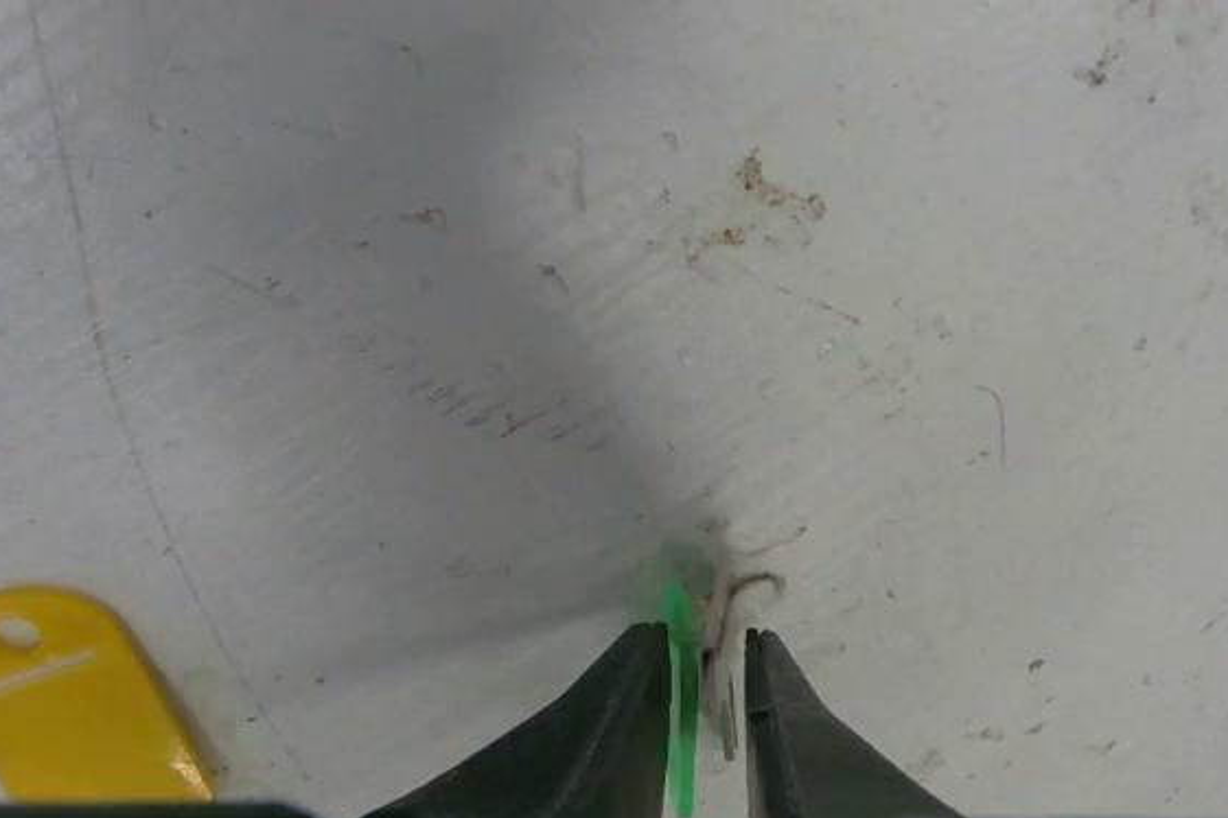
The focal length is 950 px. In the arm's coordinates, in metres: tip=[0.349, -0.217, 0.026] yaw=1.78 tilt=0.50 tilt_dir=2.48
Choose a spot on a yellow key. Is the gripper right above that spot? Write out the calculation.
Yellow key: at (44, 683)
Going straight down, the gripper lands at: (674, 590)
Offset right in the picture ≈ -0.090 m
Offset up in the picture ≈ 0.011 m (measured in the arm's xy plane; from this camera angle, the point appears below the landing spot)
Picture right, in the arm's axes = (cos(yaw), sin(yaw)) = (cos(1.78), sin(1.78)) = (-0.208, 0.978)
Picture up, in the arm's axes = (-sin(yaw), cos(yaw)) = (-0.978, -0.208)
Move = offset right * picture right + offset up * picture up = -0.090 * (-0.208, 0.978) + 0.011 * (-0.978, -0.208) = (0.008, -0.090) m
Goal = tip + move = (0.349, -0.217) + (0.008, -0.090) = (0.357, -0.307) m
Distance to move = sqrt(0.008^2 + (-0.090)^2) = 0.090 m
Lined up (within 0.02 m)? 0.090 >= 0.02, so no
